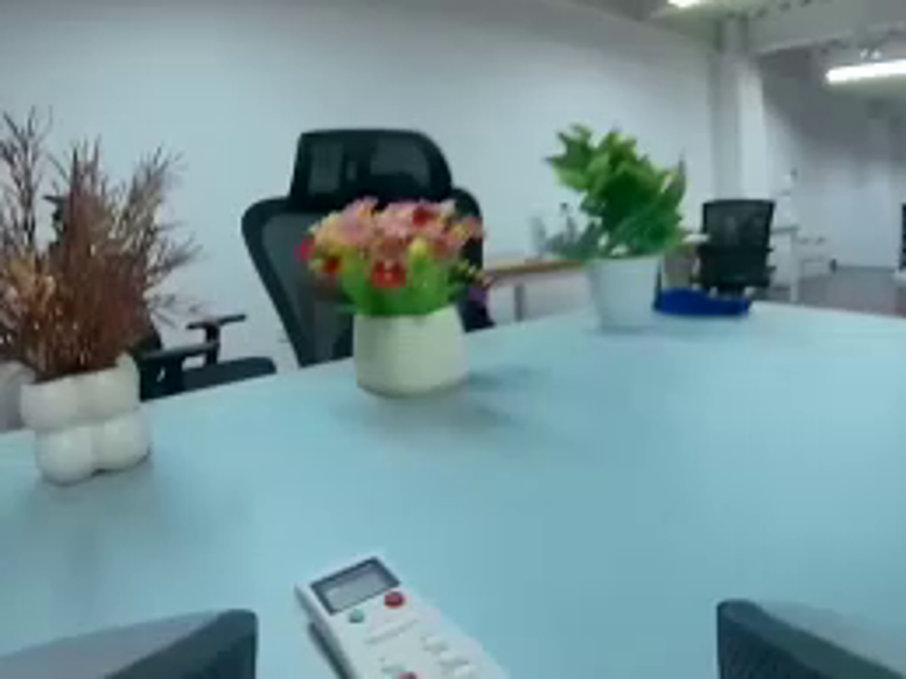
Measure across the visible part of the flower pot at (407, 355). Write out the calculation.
Real size ≈ 12.6 cm
Edges: (354, 359), (462, 347)
Size in pixels = √((462 - 354)² + (359 - 347)²) = 109 px
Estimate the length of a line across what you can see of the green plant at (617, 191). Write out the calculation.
Real size ≈ 19.1 cm
Edges: (617, 131), (617, 253)
Size in pixels = 253 - 131 = 122 px
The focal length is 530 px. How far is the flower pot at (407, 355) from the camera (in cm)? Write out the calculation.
Depth = focal length × real size / size in pixels = 530 × 12.6 / 109 = 61.3 cm
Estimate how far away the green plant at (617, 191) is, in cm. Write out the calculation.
Depth = focal length × real size / size in pixels = 530 × 19.1 / 122 = 83.0 cm
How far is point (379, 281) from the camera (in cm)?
53.9
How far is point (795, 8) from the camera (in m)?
4.278
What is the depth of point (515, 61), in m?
3.649
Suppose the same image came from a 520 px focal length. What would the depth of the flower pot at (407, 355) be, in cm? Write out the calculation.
Depth = focal length × real size / size in pixels = 520 × 12.6 / 109 = 60.1 cm
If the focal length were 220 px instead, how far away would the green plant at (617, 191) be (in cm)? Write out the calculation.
Depth = focal length × real size / size in pixels = 220 × 19.1 / 122 = 34.4 cm
